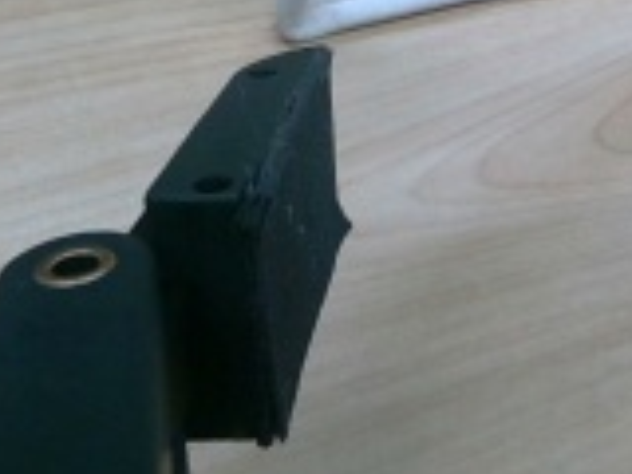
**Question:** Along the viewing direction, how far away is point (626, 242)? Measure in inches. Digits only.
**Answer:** 6.9

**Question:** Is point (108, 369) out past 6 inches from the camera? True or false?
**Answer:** False.

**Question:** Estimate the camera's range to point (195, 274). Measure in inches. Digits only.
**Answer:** 3.2

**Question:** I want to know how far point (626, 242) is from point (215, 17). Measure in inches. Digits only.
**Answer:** 4.4

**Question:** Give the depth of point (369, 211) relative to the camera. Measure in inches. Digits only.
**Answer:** 7.2

